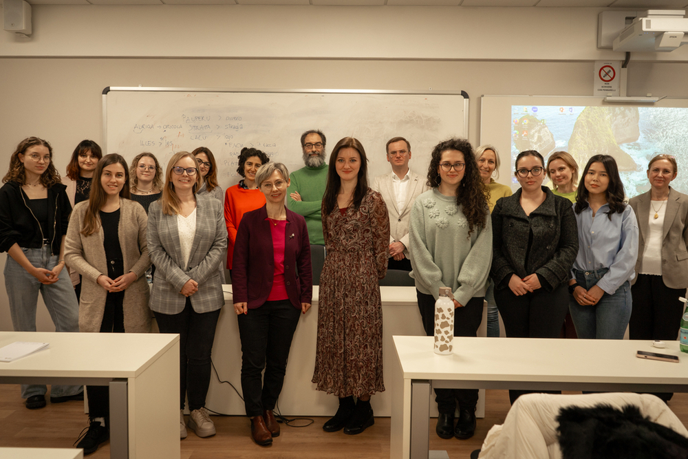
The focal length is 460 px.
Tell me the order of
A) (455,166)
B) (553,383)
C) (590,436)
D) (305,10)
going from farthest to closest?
(305,10) → (455,166) → (553,383) → (590,436)

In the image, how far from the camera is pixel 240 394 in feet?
8.93

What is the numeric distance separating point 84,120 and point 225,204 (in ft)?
5.68

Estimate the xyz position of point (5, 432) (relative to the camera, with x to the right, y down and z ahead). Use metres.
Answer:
(-1.86, 1.11, 2.53)

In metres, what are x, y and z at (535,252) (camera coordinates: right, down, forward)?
(0.97, 0.11, 2.33)

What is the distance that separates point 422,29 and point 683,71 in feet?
7.82

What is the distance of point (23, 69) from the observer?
4.13m

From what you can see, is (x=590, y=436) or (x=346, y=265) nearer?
(x=590, y=436)

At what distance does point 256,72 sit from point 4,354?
10.2ft

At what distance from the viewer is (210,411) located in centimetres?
274

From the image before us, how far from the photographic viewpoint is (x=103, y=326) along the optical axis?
7.96 feet

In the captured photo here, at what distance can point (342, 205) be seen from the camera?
245cm

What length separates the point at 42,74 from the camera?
13.6 feet

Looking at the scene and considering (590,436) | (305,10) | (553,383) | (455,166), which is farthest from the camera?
(305,10)

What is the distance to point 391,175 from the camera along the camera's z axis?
3.63 meters

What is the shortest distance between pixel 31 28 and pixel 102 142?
116 cm

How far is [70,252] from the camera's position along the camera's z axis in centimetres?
242

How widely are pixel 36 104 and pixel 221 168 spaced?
69.5 inches

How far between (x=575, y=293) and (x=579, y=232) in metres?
0.33

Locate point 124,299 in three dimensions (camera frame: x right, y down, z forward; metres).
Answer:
(-1.16, 0.37, 2.44)

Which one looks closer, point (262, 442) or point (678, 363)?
point (678, 363)

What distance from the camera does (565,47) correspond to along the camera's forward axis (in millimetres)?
4062

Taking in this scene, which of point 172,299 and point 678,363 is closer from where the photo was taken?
point 678,363
